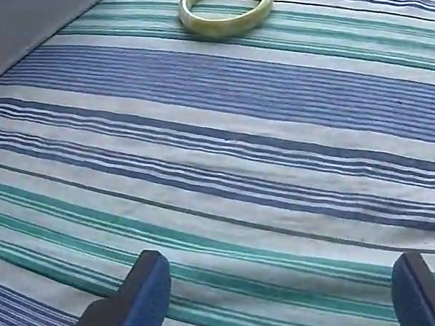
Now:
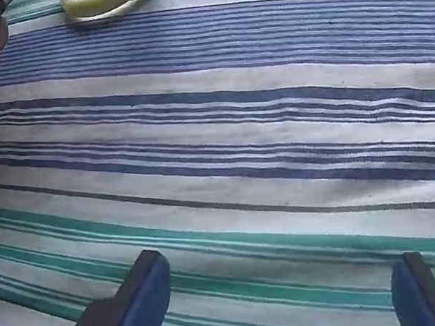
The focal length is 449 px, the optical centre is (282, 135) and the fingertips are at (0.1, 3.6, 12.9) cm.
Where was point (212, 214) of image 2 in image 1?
[300, 240]
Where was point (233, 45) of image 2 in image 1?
[319, 106]
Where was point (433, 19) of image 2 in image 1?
out of view
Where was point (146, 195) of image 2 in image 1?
[240, 218]
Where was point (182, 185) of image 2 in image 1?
[274, 214]
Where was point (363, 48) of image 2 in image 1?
[424, 128]
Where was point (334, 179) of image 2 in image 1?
[399, 226]
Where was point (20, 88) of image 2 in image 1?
[106, 99]
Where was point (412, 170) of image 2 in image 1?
out of view
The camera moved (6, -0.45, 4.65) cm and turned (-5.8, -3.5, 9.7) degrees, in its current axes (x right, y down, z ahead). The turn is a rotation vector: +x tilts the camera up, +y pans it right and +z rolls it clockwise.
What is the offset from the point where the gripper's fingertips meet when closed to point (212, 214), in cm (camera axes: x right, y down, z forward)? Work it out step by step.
In image 1: (300, 240)
Lens distortion: small
Without the rotation = (300, 240) rotated by (5.8, 3.5, -9.7) degrees = (340, 187)
Parallax in x = 340 - 212 = 128 px
Pixels from centre = 340 - 282 = 58 px
Depth = (focal length × move right - pixels from centre × move ahead) / parallax = (449 × 6 - 58 × 4.65) / 128 = (2694 - 269.7) / 128 = 2424.3 / 128 = 18.9 cm
Right of the camera = (x - centre x) × depth / focal length = (212 - 282) × 18.9 / 449 = -2.9 cm
Down from the camera = (y - centre y) × depth / focal length = (214 - 135) × 18.9 / 449 = 3.3 cm
Offset = (right, down, depth) - fingertips = (-2.9, 3.3, 18.9) - (0.1, 3.6, 12.9) = (-3.0, -0.3, 6.0) cm
Is that point where the fingertips would close? no
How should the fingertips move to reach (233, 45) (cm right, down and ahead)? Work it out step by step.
In image 1: (319, 106)
Lens distortion: small
Without the rotation = (319, 106) rotated by (5.8, 3.5, -9.7) degrees = (338, 51)
Parallax in x = 338 - 233 = 105 px
Pixels from centre = 338 - 282 = 56 px
Depth = (focal length × move right - pixels from centre × move ahead) / parallax = (449 × 6 - 56 × 4.65) / 105 = (2694 - 260.4) / 105 = 2433.6 / 105 = 23.2 cm
Right of the camera = (x - centre x) × depth / focal length = (233 - 282) × 23.2 / 449 = -2.5 cm
Down from the camera = (y - centre y) × depth / focal length = (45 - 135) × 23.2 / 449 = -4.7 cm
Offset = (right, down, depth) - fingertips = (-2.5, -4.7, 23.2) - (0.1, 3.6, 12.9) = (-2.6, -8.3, 10.3) cm
Is that point where the fingertips would close? no
